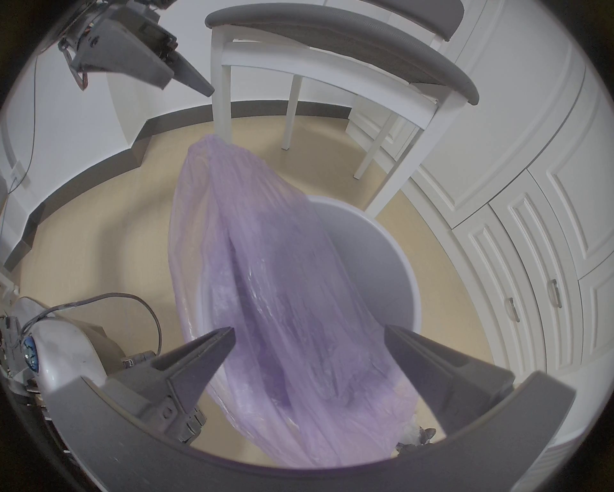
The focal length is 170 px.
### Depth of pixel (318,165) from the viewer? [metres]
0.639 meters

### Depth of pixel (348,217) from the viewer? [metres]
0.208 meters

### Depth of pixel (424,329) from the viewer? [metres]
0.400 meters

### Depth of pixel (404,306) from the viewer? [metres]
0.174 meters

